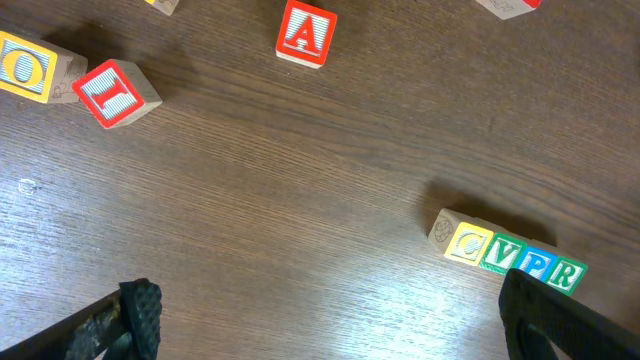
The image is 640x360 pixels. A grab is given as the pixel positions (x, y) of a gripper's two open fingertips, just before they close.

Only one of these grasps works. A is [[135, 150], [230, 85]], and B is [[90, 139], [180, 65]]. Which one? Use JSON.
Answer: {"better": "B", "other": "misses"}

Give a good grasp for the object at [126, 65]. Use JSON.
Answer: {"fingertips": [[116, 52], [138, 133]]}

